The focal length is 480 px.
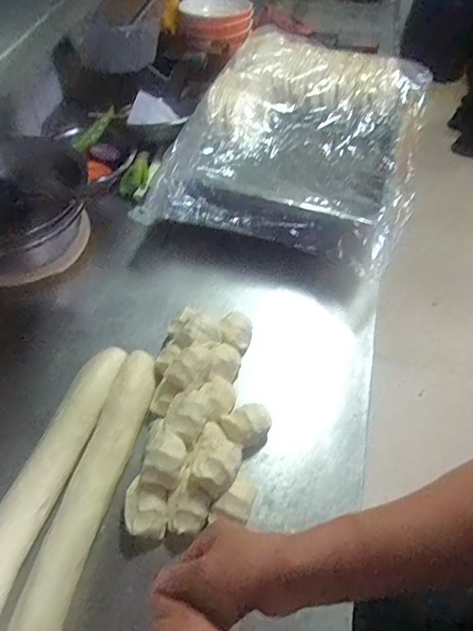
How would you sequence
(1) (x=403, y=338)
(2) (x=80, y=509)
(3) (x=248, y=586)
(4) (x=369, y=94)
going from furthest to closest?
(1) (x=403, y=338) > (4) (x=369, y=94) > (2) (x=80, y=509) > (3) (x=248, y=586)

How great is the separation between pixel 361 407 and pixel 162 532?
1.115ft

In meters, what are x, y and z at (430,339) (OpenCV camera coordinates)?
(0.824, 0.102, 2.021)

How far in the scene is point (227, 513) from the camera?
56.8 cm

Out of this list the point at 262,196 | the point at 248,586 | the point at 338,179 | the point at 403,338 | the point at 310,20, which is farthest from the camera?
the point at 403,338

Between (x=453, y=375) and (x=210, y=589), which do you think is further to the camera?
(x=453, y=375)

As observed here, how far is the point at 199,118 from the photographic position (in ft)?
2.88

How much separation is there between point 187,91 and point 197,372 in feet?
2.44

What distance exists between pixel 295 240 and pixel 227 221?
12.1 cm

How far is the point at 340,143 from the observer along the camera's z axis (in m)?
0.89

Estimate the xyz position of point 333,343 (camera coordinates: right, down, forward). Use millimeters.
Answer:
(173, 49, 844)

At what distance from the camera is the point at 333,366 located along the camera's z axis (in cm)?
84.5

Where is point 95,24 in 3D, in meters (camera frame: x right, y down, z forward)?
(-0.270, -0.560, 0.914)

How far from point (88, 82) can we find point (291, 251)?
0.60 m

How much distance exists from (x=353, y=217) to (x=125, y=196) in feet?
1.48

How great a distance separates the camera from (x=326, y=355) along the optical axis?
2.795 feet

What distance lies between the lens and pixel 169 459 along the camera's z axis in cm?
56.9

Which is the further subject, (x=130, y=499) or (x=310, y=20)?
(x=310, y=20)

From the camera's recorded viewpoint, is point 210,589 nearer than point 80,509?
Yes

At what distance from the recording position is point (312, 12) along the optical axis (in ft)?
4.85

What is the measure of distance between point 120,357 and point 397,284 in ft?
4.75

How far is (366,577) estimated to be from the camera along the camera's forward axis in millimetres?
366

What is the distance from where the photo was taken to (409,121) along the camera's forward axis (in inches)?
36.44
